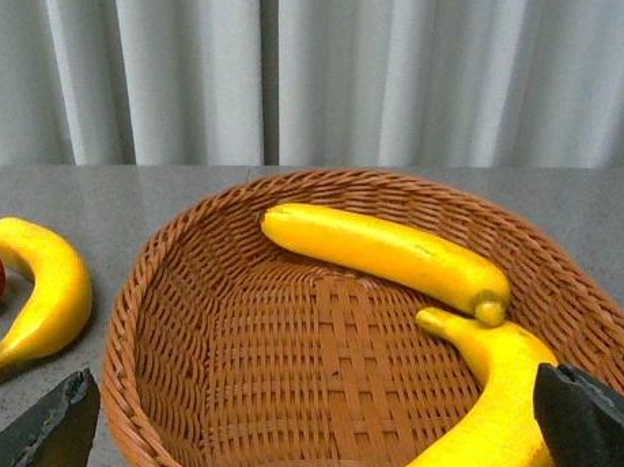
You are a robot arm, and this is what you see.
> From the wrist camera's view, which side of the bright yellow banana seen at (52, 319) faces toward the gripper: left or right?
right
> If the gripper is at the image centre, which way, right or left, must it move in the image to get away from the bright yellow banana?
right
